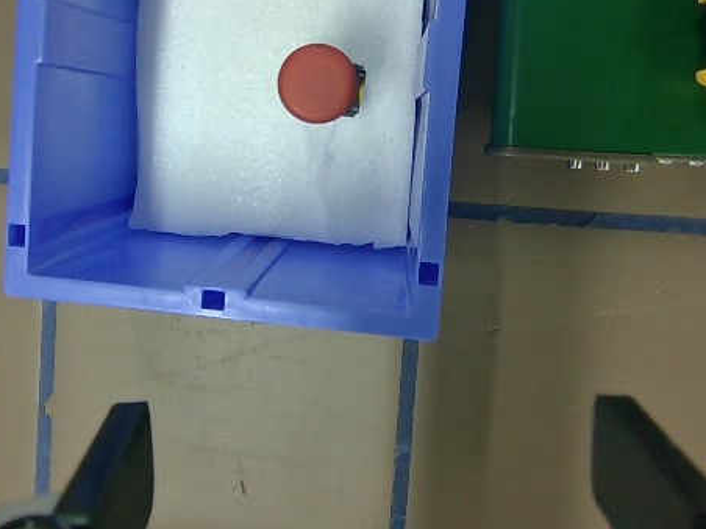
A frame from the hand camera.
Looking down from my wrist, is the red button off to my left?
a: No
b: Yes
b
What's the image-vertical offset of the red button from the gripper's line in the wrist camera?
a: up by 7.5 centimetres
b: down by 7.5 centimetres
a
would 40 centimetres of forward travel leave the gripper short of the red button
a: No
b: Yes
a
